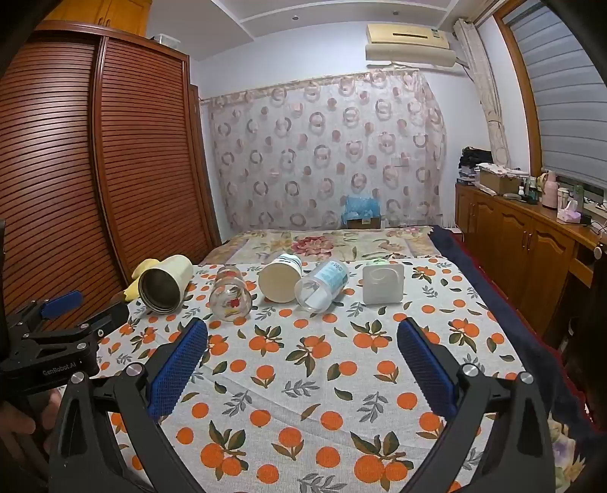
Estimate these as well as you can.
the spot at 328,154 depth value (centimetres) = 203.8
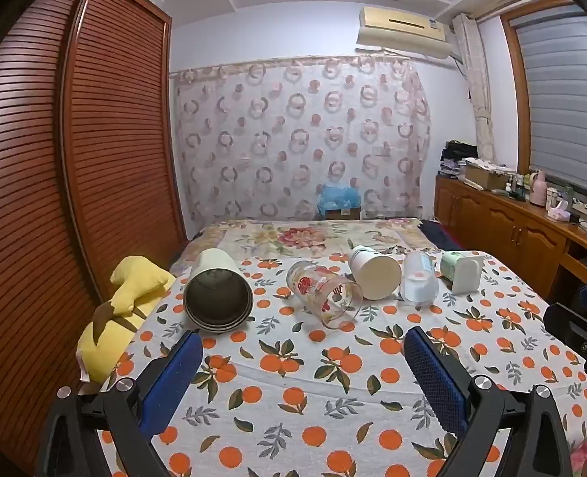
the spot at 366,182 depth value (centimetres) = 216.9
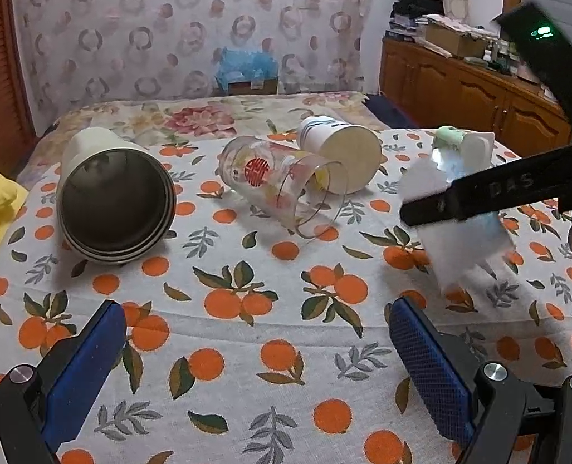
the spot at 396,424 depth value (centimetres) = 16.2
